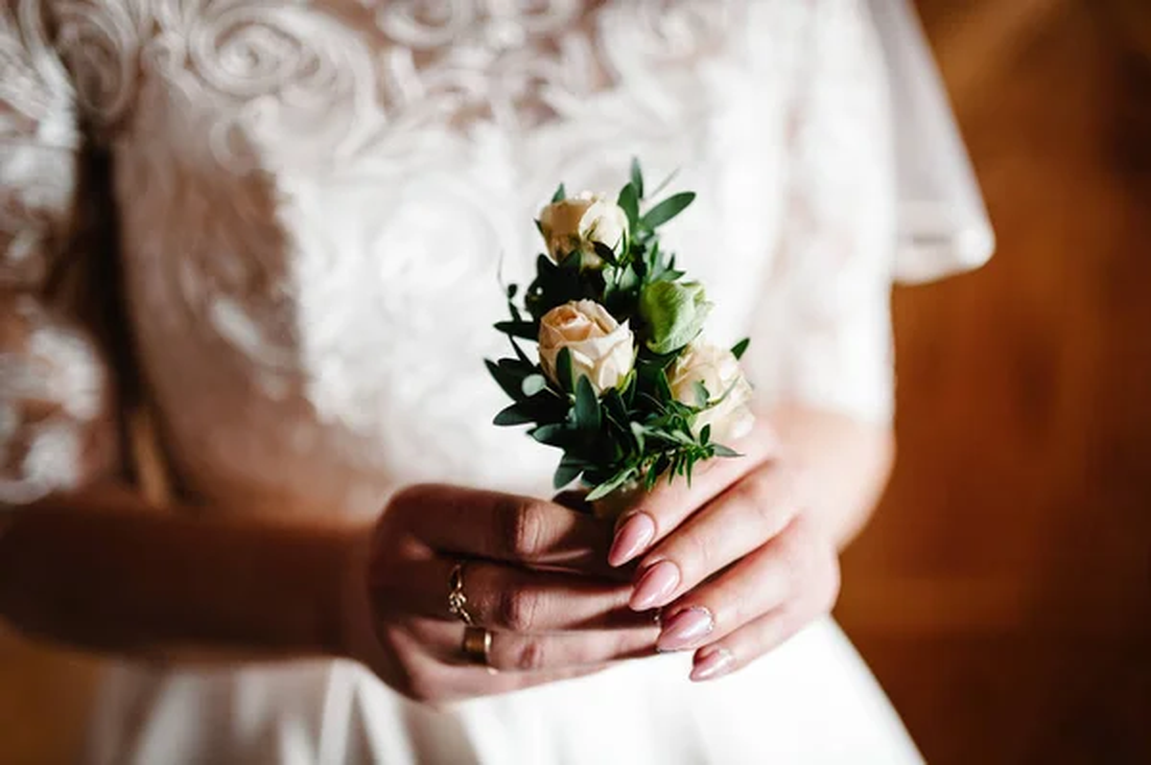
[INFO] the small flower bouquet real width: 0.081m
